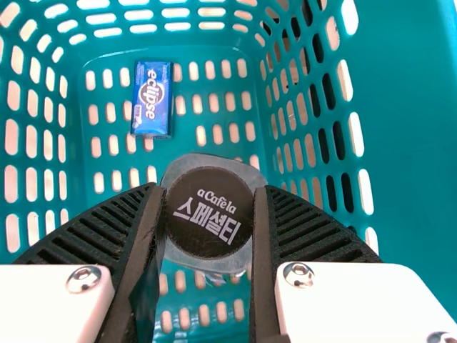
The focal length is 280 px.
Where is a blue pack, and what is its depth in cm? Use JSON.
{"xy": [153, 82], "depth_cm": 27.4}
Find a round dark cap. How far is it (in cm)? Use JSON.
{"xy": [210, 201], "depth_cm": 11.3}
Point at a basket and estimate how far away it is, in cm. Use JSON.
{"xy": [330, 96], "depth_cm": 18.2}
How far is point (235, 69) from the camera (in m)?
0.30
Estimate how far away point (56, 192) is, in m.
0.24
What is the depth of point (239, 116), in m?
0.30
